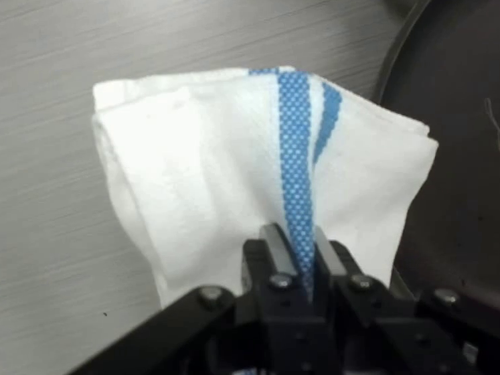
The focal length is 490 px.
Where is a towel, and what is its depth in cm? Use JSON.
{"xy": [242, 148], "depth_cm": 16.0}
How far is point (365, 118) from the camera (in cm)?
17.5
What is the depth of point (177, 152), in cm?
16.5
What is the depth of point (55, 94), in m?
0.35
